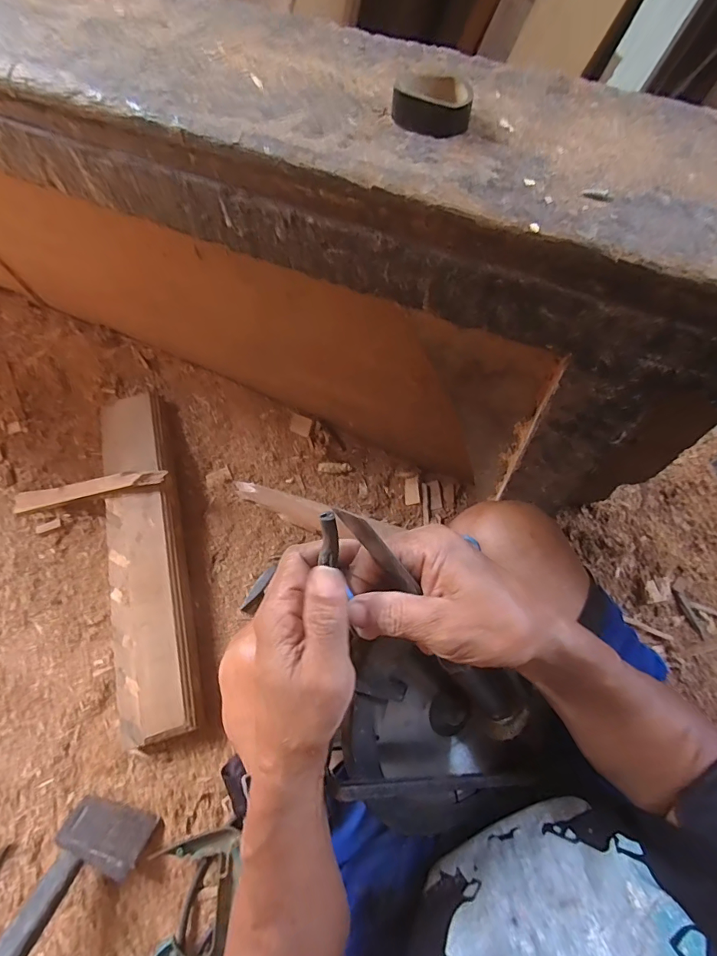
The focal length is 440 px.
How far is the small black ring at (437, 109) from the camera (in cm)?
28.1
